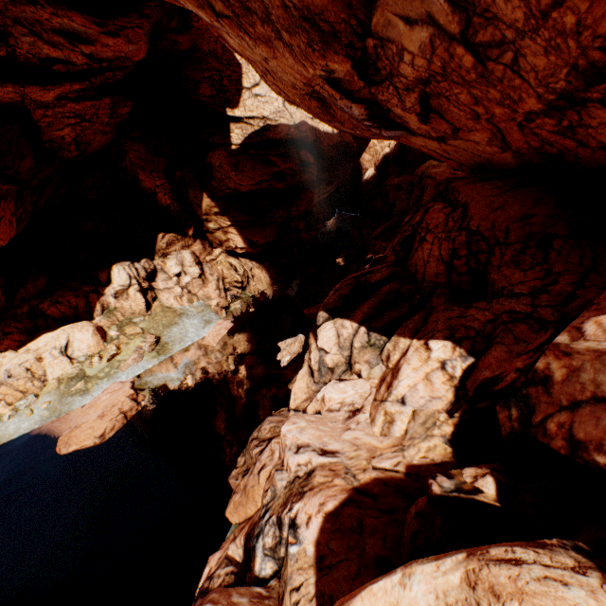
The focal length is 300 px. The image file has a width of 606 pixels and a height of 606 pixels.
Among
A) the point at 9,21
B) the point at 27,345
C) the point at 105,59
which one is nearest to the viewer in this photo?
the point at 9,21

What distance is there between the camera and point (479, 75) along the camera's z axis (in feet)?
21.7

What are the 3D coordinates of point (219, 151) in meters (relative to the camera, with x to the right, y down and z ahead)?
(-7.29, -13.14, 26.36)

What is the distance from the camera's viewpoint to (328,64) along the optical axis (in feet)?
31.8

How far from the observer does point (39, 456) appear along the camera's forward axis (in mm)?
15938

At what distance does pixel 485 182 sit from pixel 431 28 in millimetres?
5285

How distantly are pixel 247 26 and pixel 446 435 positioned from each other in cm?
1439

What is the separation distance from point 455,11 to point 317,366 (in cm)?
999

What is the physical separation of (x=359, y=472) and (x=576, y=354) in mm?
4501

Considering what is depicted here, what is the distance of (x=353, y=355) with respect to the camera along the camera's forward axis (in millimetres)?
10602

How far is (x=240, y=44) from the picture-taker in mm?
13344

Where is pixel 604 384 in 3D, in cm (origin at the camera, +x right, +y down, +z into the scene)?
(360, 98, 362)

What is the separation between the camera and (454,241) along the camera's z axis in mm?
9508

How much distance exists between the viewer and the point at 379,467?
21.5 ft

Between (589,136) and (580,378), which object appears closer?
(580,378)

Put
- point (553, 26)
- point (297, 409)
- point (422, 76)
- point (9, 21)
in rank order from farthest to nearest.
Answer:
1. point (9, 21)
2. point (297, 409)
3. point (422, 76)
4. point (553, 26)

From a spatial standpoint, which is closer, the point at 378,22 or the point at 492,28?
the point at 492,28

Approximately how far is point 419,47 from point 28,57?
19317mm

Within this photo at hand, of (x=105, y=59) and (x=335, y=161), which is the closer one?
(x=105, y=59)

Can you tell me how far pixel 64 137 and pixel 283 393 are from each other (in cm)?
2328

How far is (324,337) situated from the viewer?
36.5 ft

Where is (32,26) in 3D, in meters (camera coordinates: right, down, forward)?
(-12.48, -12.75, 13.99)

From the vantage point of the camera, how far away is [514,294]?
24.6 feet
